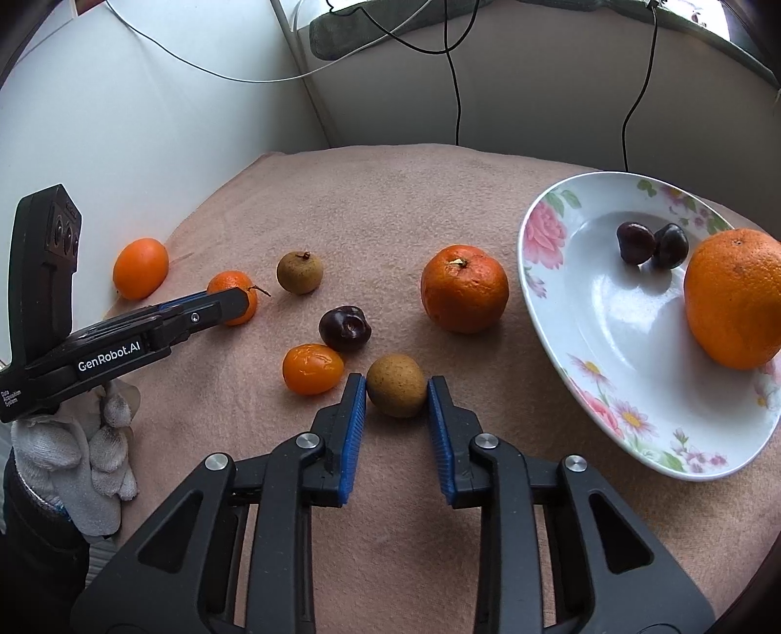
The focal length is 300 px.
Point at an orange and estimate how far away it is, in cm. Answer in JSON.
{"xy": [464, 291], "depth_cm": 12.1}
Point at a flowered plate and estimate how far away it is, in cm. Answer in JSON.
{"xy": [608, 320], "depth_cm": 11.9}
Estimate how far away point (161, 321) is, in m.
0.11
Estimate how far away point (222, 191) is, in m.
0.35
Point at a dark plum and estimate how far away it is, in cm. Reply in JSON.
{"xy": [345, 331], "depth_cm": 13.9}
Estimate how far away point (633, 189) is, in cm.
13.5
